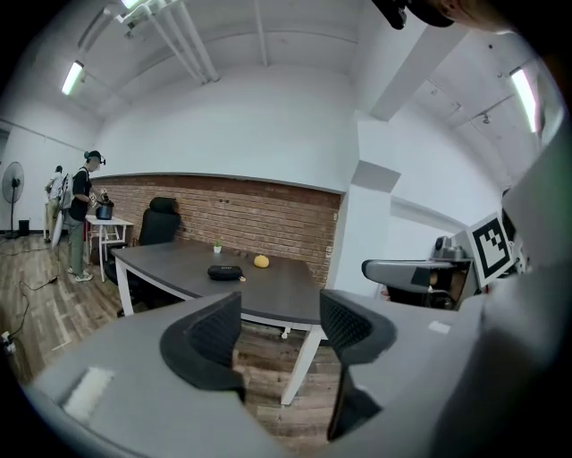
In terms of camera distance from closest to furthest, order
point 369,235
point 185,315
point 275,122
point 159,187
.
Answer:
point 185,315 < point 369,235 < point 275,122 < point 159,187

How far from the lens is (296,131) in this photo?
3.594 ft

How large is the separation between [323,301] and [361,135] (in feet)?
4.099

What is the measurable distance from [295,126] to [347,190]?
2.501 feet

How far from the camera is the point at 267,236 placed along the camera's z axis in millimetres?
1216

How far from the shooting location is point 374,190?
1.002 m

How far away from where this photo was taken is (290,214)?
1.214 m

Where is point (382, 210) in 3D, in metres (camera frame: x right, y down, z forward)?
(0.853, -0.132, 0.993)

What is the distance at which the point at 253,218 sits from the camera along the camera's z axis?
1223mm

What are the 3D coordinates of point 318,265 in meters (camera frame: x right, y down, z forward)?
(0.339, 0.362, 1.197)

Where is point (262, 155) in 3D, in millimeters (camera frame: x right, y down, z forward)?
(-172, -622, 1096)

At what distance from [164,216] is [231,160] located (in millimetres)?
888

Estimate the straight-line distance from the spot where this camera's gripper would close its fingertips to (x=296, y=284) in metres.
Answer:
0.610

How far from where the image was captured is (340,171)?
3.538 ft

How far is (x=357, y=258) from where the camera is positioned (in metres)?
0.992

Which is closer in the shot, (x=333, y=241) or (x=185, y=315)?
(x=185, y=315)

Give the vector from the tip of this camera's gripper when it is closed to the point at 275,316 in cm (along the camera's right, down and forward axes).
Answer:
(-2.9, 24.5, 28.8)

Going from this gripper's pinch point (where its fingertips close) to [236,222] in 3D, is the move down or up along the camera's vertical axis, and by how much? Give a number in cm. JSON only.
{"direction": "up", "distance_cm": 9.0}

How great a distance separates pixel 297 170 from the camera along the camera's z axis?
3.565 feet

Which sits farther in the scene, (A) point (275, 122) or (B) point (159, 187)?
(B) point (159, 187)

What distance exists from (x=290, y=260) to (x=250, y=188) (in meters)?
0.755

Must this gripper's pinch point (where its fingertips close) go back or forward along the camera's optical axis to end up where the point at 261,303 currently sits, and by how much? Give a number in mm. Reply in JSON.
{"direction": "forward", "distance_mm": 340}

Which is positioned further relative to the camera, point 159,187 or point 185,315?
point 159,187

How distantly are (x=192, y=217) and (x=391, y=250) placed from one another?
6.884ft

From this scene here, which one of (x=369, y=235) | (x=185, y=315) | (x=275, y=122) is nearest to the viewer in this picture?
(x=185, y=315)

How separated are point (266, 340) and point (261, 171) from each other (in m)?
1.561

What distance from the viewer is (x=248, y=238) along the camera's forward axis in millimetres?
1220
